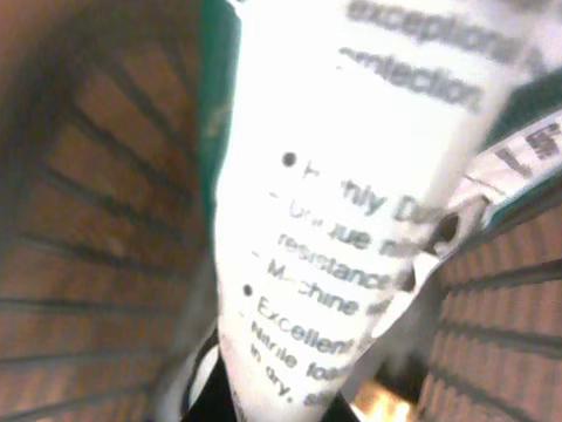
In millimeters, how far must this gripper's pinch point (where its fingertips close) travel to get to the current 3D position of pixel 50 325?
182

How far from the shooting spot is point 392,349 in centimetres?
33.0

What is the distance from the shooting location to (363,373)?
0.331m

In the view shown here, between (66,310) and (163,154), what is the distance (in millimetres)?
116

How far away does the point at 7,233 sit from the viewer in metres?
0.181

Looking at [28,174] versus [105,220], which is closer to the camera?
[28,174]

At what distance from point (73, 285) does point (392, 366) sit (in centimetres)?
25.8

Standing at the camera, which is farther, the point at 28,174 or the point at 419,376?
the point at 419,376

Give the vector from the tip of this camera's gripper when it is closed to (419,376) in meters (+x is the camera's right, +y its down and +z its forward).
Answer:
(0.119, 0.101, 0.219)

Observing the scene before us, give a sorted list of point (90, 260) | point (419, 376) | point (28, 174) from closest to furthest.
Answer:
1. point (28, 174)
2. point (90, 260)
3. point (419, 376)

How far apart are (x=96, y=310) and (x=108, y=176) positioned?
9.0 centimetres

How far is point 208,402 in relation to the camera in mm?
62

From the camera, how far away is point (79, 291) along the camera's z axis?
0.230 metres

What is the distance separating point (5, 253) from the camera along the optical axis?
0.183m

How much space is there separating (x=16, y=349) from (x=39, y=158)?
10.7 cm

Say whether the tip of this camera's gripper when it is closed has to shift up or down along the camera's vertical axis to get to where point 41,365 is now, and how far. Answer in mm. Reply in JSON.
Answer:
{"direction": "down", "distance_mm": 58}

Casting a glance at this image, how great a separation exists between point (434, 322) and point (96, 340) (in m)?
0.263

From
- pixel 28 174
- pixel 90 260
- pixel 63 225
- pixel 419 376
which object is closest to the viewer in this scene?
pixel 28 174

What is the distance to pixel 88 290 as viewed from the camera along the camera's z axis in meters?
0.236

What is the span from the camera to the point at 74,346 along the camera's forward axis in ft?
0.766

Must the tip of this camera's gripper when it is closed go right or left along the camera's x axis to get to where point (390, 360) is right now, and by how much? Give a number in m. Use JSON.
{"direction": "right", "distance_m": 0.099}

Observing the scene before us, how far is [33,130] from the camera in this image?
17.9 cm

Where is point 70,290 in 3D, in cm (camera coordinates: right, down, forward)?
(-12.8, 4.8, 22.4)

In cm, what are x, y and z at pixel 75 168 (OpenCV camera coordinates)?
(-11.4, -2.4, 20.5)

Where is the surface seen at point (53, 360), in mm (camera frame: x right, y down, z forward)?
(-138, 91, 222)

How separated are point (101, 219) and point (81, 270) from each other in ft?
0.109
